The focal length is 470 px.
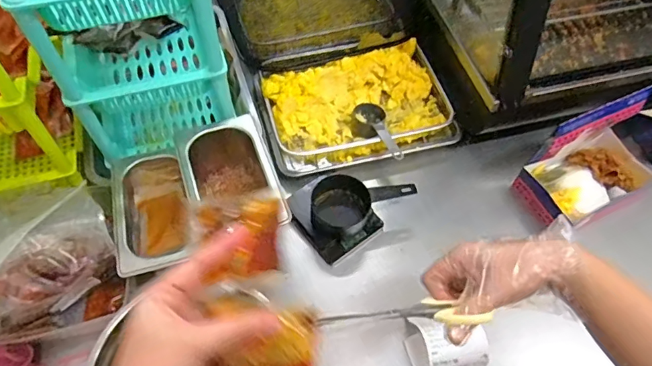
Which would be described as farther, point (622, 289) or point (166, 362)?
point (622, 289)

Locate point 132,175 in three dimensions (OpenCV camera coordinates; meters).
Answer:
(-0.275, -0.011, 0.665)

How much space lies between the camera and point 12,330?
0.554 meters

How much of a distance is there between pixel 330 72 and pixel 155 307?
0.545m

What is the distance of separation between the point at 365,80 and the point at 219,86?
29.1 centimetres

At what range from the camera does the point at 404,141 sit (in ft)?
2.522

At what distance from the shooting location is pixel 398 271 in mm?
699

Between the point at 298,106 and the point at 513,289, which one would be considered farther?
the point at 298,106

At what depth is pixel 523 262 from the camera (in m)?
0.422

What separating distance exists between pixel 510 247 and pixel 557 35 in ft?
1.613

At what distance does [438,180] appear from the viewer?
30.34 inches

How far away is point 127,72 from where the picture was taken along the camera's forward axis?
0.668m

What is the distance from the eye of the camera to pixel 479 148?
2.594 ft

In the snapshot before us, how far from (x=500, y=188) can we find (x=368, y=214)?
0.259 metres

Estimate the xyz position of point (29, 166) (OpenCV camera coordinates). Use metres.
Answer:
(-0.473, -0.026, 0.746)

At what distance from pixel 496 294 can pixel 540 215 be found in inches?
14.41

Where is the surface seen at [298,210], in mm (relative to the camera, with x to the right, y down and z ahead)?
(-41, 41, 698)

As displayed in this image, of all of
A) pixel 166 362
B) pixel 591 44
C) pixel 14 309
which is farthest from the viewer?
pixel 591 44

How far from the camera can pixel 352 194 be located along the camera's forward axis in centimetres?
70.5

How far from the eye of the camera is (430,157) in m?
0.778

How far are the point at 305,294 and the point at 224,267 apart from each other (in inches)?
12.25

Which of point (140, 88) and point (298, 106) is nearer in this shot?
point (140, 88)

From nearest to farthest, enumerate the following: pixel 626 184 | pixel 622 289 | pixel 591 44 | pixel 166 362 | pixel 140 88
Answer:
pixel 166 362
pixel 622 289
pixel 140 88
pixel 626 184
pixel 591 44
